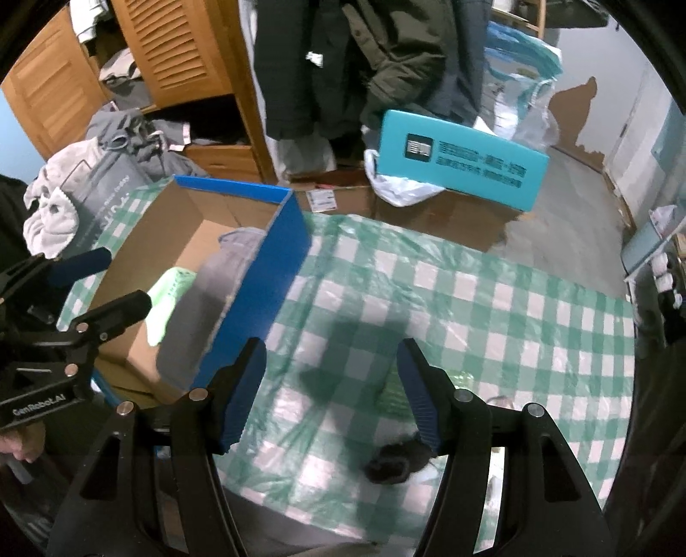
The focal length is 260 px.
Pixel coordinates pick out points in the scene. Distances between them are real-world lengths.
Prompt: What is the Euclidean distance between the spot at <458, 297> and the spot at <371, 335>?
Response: 12.8 centimetres

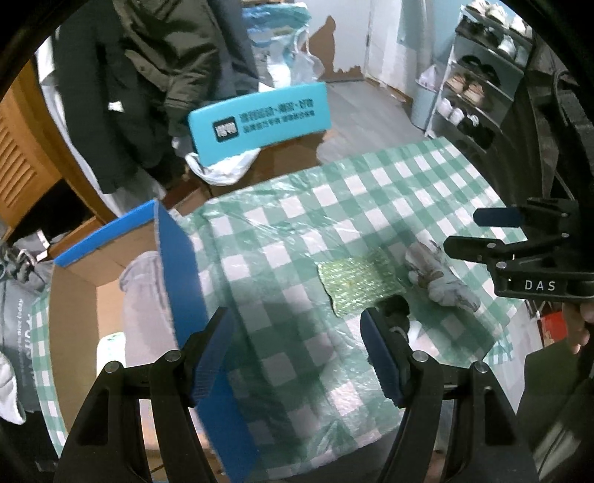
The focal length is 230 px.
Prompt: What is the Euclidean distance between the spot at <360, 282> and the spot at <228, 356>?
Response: 18.9 centimetres

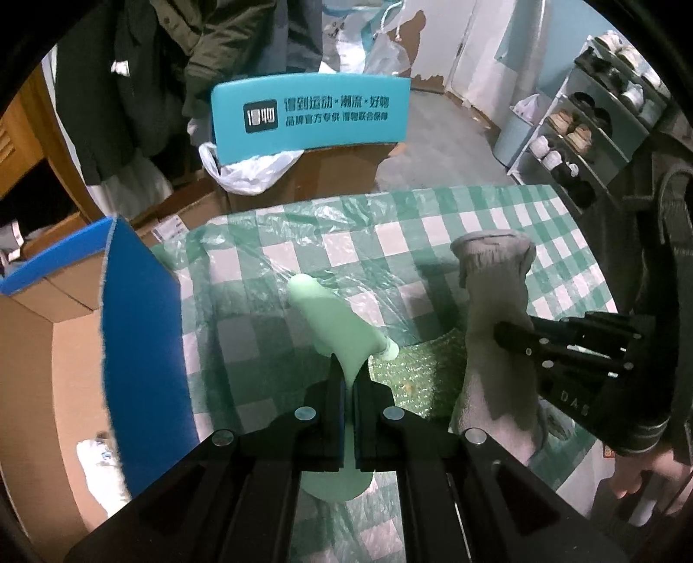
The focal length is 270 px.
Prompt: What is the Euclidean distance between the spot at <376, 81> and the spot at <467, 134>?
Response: 109.8 centimetres

